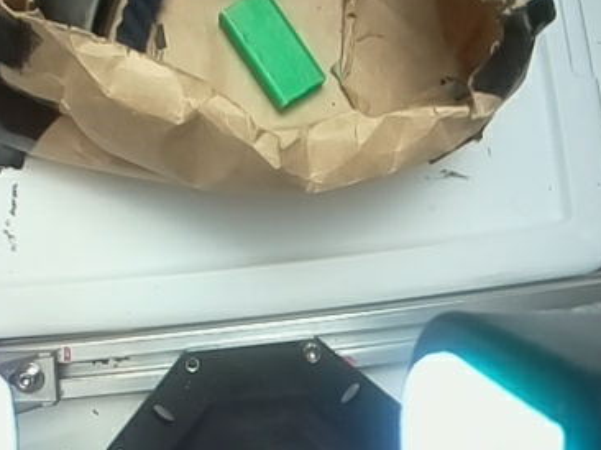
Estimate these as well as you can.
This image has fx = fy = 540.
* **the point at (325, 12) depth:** 11.7 inches
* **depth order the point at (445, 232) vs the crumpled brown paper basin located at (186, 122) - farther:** the point at (445, 232)
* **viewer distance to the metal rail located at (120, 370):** 11.2 inches
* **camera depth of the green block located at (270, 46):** 11.0 inches
